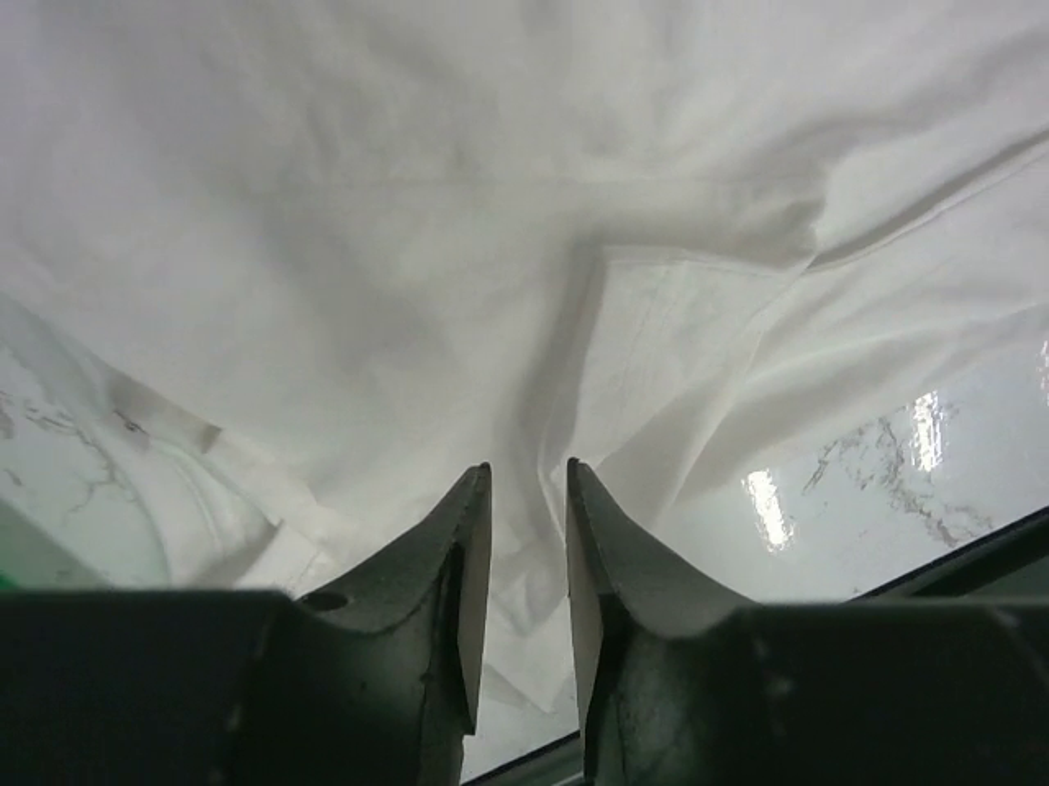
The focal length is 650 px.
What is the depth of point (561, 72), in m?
0.17
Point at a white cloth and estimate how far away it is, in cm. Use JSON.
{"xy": [377, 233], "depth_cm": 18.5}
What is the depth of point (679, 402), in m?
0.23
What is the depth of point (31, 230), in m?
0.17
